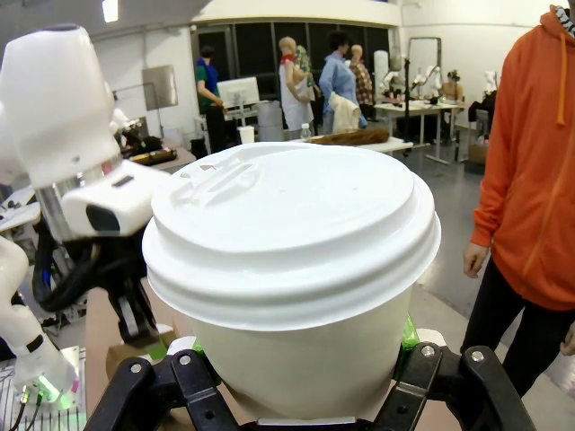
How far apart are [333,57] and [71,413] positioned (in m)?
3.055

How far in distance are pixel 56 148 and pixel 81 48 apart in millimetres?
81

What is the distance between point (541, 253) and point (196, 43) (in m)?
6.480

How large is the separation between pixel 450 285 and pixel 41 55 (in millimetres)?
2337

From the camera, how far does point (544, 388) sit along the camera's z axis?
45.17 inches

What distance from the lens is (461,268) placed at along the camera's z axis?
7.202ft

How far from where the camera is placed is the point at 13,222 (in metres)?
1.609

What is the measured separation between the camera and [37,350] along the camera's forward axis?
582 mm

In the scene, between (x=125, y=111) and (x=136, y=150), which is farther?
(x=125, y=111)

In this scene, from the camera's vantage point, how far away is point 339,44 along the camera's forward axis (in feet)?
8.833

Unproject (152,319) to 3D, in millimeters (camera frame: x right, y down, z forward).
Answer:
(-131, 95, 290)

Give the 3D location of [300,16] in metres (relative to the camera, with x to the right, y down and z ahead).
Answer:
(0.263, -4.246, 5.862)

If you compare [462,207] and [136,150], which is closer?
[136,150]

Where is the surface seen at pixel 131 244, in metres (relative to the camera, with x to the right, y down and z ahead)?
(-0.126, 0.018, 0.243)

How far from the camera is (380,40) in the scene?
21.829 feet

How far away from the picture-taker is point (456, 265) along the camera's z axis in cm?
222.7

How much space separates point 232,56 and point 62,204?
659.5 centimetres

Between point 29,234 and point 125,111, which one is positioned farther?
point 125,111

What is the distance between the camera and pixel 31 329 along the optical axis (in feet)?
1.891

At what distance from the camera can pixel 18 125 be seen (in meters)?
0.169

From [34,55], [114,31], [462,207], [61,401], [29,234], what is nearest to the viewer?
[34,55]

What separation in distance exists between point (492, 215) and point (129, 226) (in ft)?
2.566

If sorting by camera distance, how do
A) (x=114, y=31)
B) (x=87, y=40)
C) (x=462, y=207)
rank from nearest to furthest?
(x=87, y=40) → (x=462, y=207) → (x=114, y=31)
